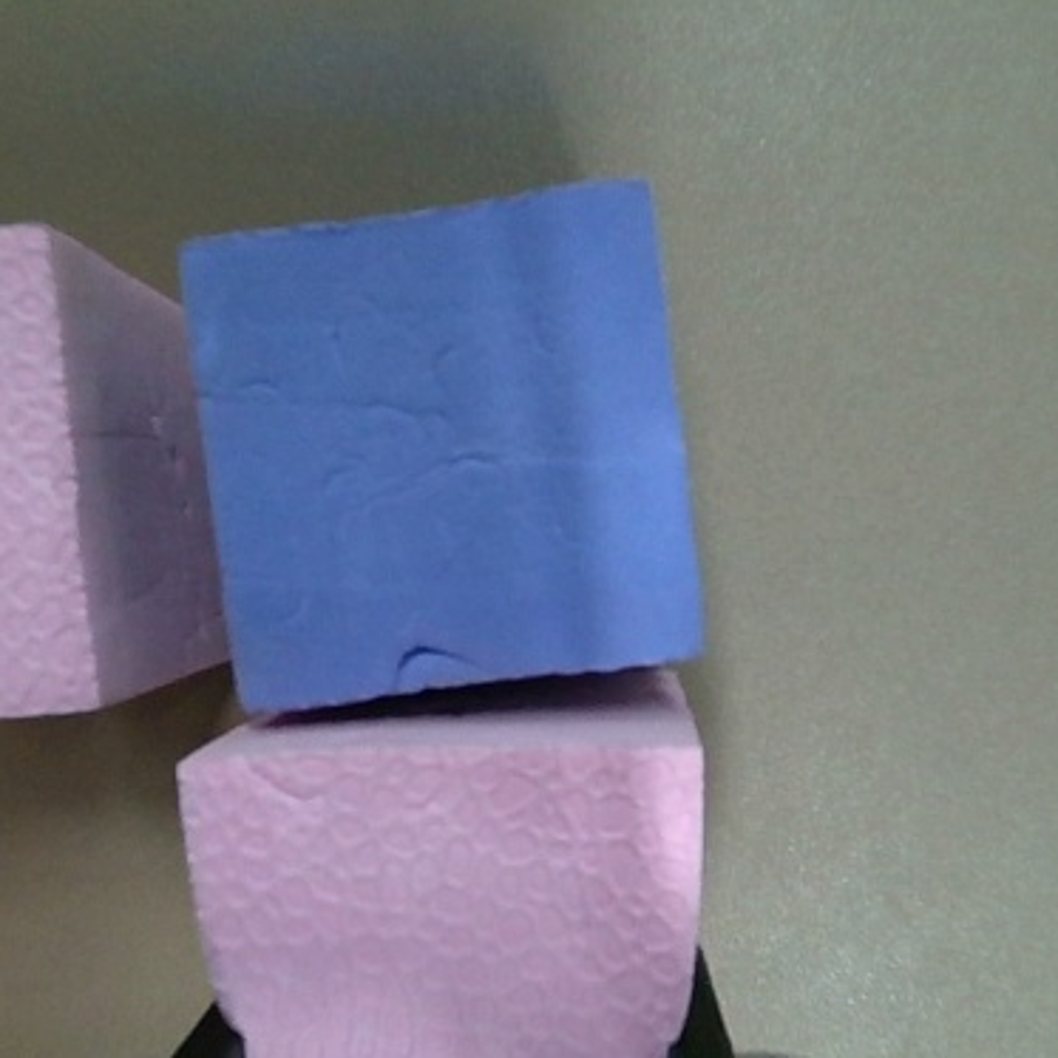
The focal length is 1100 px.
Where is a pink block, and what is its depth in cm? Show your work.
Pixel: (446, 892)
Endpoints: (219, 999), (694, 950)
Size in pixels = √((694 - 219)² + (999 - 950)²) = 478 px
Actual size ≈ 5.6 cm
Depth = focal length × actual size / size in pixels = 1100 × 5.6 / 478 = 12.9 cm
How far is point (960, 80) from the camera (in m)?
0.188
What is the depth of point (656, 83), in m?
0.190
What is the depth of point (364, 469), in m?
0.134
